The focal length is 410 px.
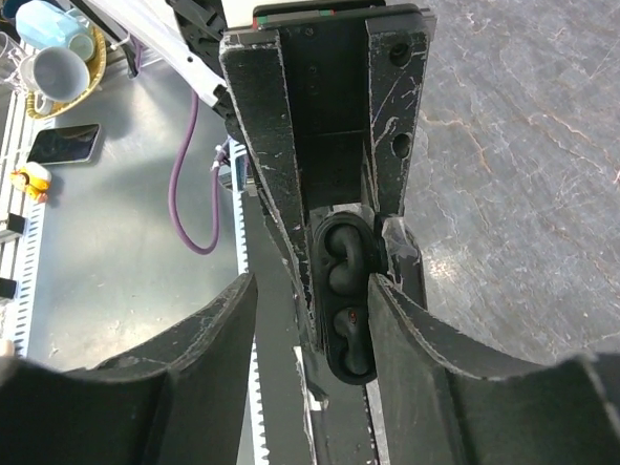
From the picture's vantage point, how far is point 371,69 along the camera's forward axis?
0.463 feet

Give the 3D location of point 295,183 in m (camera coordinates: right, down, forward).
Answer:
(-0.006, -0.019, 0.158)

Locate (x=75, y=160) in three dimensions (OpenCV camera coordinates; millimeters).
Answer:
(-385, -119, 672)

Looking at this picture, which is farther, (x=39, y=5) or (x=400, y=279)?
(x=39, y=5)

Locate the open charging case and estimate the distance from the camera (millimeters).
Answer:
(344,320), 156 millimeters

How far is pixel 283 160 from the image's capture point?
6.11 inches

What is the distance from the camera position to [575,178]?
415 mm

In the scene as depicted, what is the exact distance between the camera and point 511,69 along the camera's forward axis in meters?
0.478

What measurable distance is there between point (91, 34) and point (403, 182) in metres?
0.772

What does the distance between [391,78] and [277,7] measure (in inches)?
1.92

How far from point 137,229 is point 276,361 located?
0.287m

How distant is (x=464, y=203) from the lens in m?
0.447

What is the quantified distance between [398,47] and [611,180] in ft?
1.248

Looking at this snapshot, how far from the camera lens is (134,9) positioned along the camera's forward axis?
368mm

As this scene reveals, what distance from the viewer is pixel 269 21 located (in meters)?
0.142

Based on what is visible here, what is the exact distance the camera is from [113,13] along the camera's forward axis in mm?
378

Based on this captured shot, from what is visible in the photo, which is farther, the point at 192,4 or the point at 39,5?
the point at 39,5

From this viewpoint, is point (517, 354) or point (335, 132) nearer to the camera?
point (335, 132)
